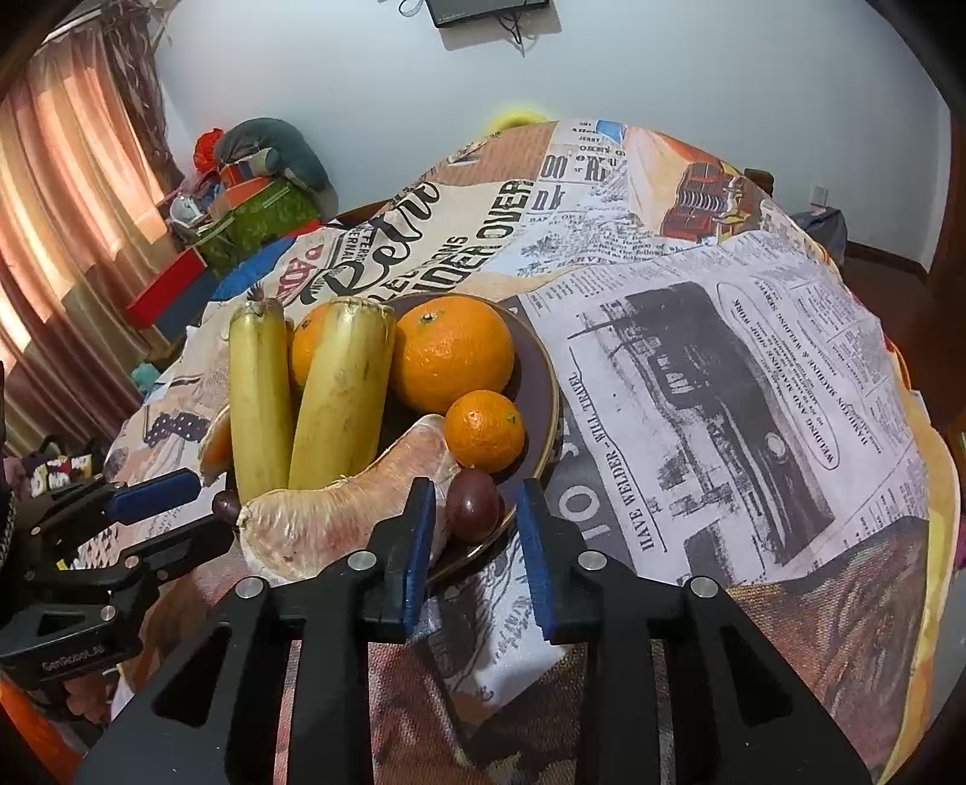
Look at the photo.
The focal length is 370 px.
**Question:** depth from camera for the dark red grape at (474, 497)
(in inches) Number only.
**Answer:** 5.1

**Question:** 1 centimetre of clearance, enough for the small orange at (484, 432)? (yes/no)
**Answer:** No.

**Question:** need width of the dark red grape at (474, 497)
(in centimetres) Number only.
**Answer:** 2.0

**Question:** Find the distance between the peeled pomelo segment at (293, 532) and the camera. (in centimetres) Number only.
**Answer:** 10.6

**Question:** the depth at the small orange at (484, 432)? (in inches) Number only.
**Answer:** 5.7

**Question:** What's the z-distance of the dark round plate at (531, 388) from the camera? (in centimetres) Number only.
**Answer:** 17.3

